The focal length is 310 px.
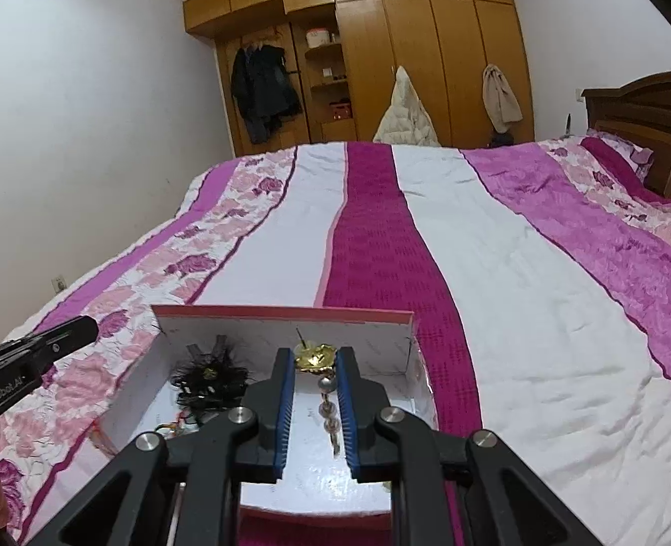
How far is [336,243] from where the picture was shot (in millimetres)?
600

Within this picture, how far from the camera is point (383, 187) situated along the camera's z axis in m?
0.972

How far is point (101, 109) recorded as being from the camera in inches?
53.06

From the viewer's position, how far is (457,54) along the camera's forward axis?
1.887 meters

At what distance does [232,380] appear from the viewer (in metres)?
0.264

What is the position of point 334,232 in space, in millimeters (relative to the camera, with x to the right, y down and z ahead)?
(-2, -88, 665)

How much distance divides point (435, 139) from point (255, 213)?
1954mm

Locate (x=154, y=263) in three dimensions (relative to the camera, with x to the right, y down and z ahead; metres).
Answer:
(-0.407, -0.022, 0.611)

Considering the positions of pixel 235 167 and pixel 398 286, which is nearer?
pixel 398 286

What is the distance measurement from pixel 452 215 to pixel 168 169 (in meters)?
2.231

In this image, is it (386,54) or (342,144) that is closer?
(342,144)

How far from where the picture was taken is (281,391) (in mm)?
89

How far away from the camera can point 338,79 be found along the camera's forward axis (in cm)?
241.7

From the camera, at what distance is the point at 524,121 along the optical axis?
80.13 inches

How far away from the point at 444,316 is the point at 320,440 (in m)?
0.215

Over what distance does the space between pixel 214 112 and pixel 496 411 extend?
331.0 centimetres

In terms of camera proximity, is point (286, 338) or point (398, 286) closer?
point (286, 338)
